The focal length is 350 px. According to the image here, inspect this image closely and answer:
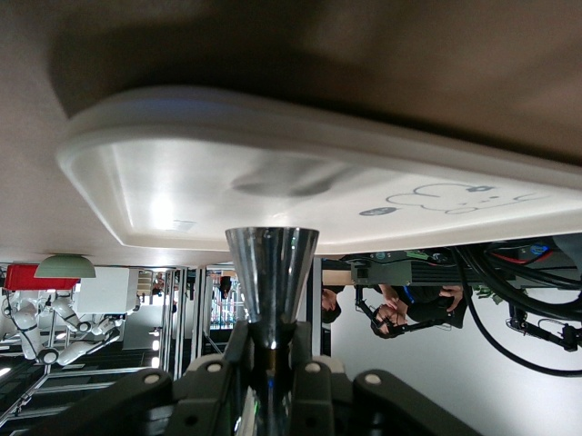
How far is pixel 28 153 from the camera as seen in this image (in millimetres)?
120

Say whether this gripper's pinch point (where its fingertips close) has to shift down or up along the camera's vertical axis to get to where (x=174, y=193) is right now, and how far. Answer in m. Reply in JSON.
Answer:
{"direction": "up", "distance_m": 0.075}

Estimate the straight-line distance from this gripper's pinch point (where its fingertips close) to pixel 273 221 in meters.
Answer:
0.09

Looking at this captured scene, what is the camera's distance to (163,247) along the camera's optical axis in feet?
1.11

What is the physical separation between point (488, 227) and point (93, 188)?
21.6 cm

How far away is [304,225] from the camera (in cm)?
25.4

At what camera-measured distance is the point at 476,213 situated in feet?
0.66

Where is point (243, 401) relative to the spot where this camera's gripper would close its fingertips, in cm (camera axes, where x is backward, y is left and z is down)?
(3.2, 0.9, 0.6)

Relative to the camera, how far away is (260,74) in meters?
0.07

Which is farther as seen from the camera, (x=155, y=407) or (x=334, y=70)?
(x=155, y=407)

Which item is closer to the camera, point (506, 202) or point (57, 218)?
point (506, 202)

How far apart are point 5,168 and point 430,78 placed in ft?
0.51

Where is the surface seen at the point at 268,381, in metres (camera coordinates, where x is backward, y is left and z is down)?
(-0.136, 0.010, 0.062)

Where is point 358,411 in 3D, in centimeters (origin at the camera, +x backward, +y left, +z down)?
(-10.7, -2.0, 5.8)

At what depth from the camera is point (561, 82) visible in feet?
0.23

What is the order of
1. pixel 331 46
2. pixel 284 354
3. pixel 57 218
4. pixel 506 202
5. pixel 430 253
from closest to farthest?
pixel 331 46
pixel 284 354
pixel 506 202
pixel 57 218
pixel 430 253

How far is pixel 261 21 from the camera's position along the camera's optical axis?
2.20 inches

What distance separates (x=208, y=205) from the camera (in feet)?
0.60

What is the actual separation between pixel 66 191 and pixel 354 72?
0.16m

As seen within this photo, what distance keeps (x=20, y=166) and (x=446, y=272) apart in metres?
0.51

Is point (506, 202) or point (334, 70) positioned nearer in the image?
point (334, 70)

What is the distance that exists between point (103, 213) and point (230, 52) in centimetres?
11.4

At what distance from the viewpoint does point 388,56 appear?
0.210ft

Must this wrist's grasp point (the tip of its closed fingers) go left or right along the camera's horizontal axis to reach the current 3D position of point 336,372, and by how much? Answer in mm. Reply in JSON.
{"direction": "right", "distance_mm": 25}

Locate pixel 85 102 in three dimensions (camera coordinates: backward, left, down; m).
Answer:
(-0.082, 0.049, -0.028)

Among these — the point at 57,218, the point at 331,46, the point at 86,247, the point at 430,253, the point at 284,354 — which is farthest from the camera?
the point at 86,247

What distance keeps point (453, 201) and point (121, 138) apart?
15.2 centimetres
